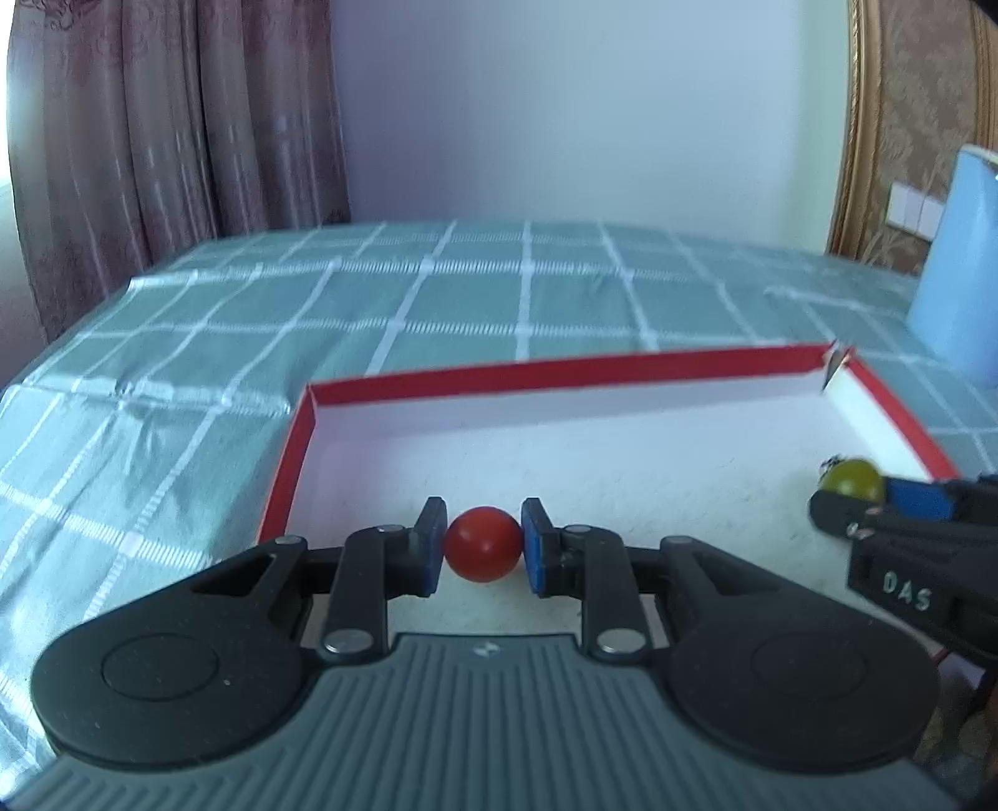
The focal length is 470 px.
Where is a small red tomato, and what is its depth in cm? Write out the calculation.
Location: (483, 541)
Endpoints: (471, 581), (496, 508)
Size in the image = √((496 - 471)² + (581 - 508)²) = 77 px
Actual size ≈ 2.3 cm
Depth = focal length × actual size / size in the image = 470 × 2.3 / 77 = 14.0 cm
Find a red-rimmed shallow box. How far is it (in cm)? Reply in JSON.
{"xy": [561, 372], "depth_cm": 23.2}
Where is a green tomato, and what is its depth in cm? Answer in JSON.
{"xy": [851, 476], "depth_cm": 16.1}
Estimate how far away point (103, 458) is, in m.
0.21
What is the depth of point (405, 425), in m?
0.23
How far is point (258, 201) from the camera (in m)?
0.88
